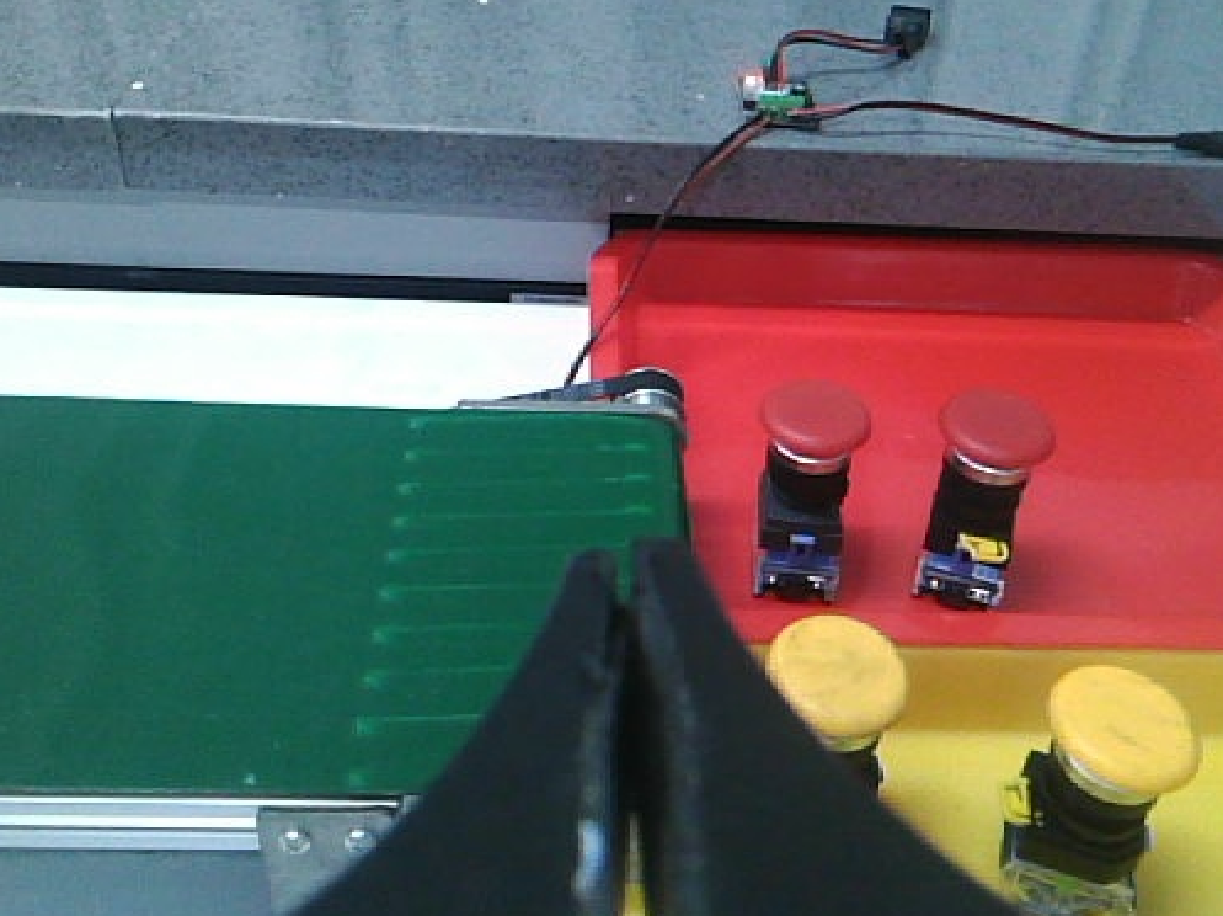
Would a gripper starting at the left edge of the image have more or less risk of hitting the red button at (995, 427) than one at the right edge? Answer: less
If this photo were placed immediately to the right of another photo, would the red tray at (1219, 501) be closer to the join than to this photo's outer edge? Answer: no
